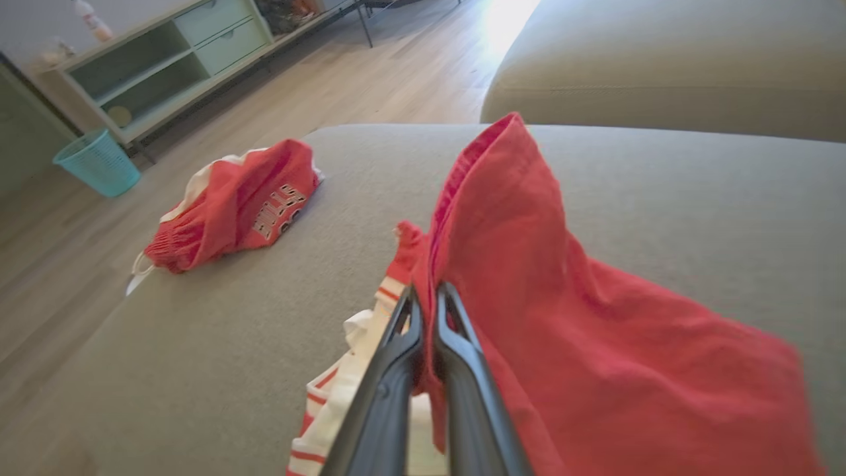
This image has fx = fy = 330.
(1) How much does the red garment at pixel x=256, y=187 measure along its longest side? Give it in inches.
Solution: approximately 6.5 inches
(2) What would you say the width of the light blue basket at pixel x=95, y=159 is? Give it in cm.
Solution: approximately 22.0 centimetres
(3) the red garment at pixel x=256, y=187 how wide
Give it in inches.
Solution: approximately 3.6 inches
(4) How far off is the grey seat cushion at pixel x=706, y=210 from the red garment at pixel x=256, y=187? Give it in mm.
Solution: approximately 386 millimetres
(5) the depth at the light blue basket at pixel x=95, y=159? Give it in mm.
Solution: approximately 1413 millimetres
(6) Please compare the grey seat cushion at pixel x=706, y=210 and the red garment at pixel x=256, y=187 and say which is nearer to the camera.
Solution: the grey seat cushion
